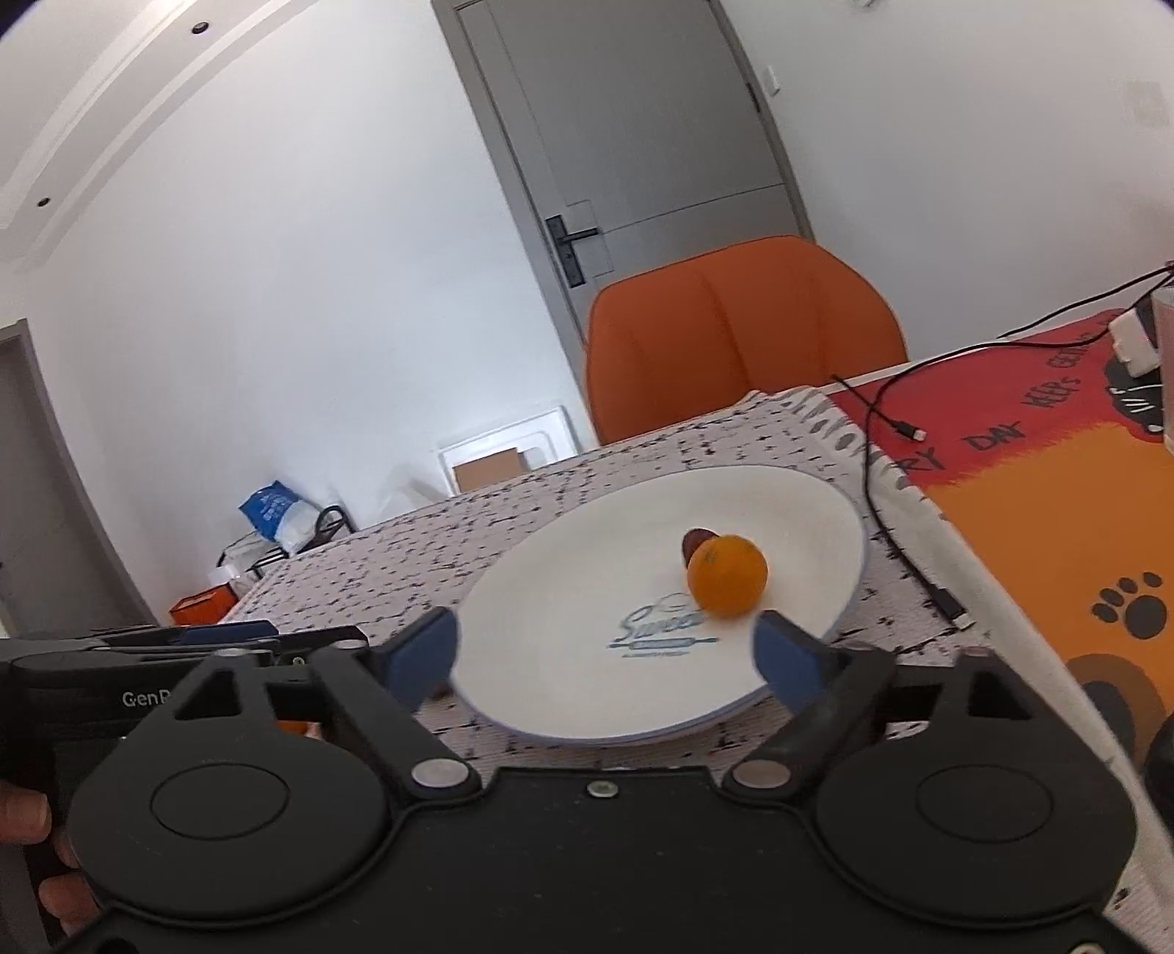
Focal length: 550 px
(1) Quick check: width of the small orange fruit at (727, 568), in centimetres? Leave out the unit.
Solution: 3.7
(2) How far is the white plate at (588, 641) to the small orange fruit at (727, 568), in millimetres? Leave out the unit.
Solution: 83
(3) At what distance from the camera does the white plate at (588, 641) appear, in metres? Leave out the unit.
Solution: 0.274
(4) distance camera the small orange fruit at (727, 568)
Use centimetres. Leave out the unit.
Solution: 24.1
